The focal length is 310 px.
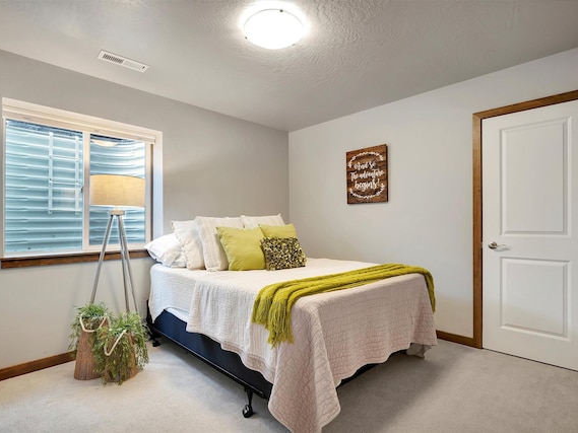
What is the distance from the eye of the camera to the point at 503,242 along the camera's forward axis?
2.69 metres

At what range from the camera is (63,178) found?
268 centimetres

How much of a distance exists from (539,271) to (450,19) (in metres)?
2.01

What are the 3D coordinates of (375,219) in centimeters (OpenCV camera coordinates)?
(97, 3, 355)

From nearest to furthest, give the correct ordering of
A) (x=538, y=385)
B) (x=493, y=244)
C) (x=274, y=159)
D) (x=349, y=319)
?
(x=349, y=319) < (x=538, y=385) < (x=493, y=244) < (x=274, y=159)

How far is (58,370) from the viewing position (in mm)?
2368

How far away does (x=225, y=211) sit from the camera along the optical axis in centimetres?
371

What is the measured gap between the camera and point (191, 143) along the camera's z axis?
3.39 metres

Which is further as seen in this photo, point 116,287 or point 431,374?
point 116,287

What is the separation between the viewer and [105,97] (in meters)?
2.77

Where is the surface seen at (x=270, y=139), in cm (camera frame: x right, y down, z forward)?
(-25, -105, 426)

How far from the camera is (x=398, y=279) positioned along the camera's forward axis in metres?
2.22

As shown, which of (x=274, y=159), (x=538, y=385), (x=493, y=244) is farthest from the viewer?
(x=274, y=159)

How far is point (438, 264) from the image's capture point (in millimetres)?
3073

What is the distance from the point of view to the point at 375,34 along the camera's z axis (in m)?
2.11

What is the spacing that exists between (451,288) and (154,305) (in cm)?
276

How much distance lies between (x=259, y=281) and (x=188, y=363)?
3.36 ft

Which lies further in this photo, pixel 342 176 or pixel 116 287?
pixel 342 176

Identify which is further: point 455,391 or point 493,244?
point 493,244

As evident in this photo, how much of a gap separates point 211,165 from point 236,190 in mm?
432

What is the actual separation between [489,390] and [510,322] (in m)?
0.83

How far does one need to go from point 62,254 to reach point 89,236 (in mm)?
277

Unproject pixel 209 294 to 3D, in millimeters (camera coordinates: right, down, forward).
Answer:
(-542, 533, 2140)
